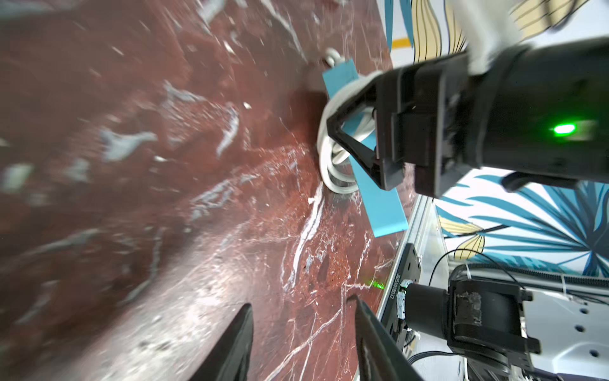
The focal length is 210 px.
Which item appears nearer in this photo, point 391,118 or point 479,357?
point 391,118

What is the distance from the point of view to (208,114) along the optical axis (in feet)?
0.481

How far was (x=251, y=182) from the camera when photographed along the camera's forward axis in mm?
168

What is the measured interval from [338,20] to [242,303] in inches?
12.92

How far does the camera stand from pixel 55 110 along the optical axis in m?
0.096

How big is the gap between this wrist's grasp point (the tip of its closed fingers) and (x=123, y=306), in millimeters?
93

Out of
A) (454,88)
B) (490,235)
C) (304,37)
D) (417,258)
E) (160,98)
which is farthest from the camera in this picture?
(490,235)

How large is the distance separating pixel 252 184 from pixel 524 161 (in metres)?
0.160

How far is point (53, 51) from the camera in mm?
97

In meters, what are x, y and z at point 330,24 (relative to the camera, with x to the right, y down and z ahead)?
(0.033, -0.194, 0.266)

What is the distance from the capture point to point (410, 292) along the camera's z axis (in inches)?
12.96

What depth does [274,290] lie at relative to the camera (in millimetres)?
177

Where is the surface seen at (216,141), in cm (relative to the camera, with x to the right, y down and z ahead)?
(-6.1, -3.2, 15.0)

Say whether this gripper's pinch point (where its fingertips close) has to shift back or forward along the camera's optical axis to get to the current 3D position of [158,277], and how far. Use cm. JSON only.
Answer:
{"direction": "forward", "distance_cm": 2.4}

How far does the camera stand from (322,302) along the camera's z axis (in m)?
0.219

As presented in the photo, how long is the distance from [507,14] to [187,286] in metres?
0.221

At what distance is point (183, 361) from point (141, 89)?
15.0 centimetres

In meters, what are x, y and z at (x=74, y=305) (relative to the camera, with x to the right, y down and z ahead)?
(-0.104, 0.049, 0.096)

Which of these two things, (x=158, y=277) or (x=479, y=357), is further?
(x=479, y=357)

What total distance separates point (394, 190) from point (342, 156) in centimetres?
5.8

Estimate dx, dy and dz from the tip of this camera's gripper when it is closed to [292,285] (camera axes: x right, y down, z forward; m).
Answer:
(-0.010, 0.030, 0.096)

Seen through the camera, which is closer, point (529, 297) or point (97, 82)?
point (97, 82)

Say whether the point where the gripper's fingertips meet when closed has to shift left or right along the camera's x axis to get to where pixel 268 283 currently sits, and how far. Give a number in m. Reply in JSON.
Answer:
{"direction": "left", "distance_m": 0.029}

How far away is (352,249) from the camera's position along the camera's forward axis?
0.877 feet

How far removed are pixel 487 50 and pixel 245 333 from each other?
0.164 meters

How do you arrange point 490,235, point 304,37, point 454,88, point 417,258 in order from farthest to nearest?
point 490,235 > point 417,258 > point 304,37 > point 454,88

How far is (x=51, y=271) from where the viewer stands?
0.092 meters
